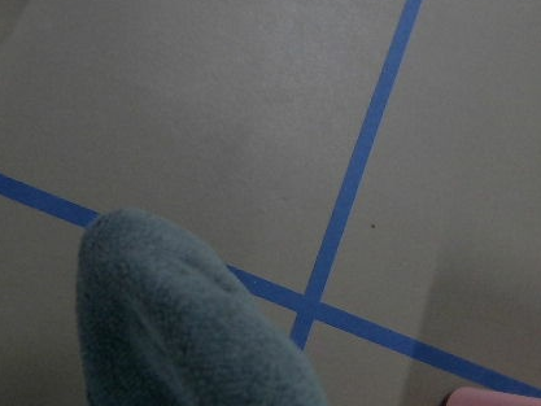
Q1. Estimate depth: the point at (472, 286).
A1. 36.9 cm

Q2. How much distance separates the camera from the point at (391, 388)?
A2. 34.7 cm

Q3. Checking: how far is the point at (148, 164) from my camera right now?
A3. 32.3 cm

Q4. What's the depth of the point at (415, 130) in this frame?
A4. 37.1 cm

Q5. Is the point at (30, 279) further away from the camera than the point at (317, 171)? Return a boolean.
A5. False

Q6. i need the depth for the point at (395, 313)
A6. 35.3 cm

Q7. So how far is the point at (317, 171) from the point at (415, 130)?
A7. 7.0 cm

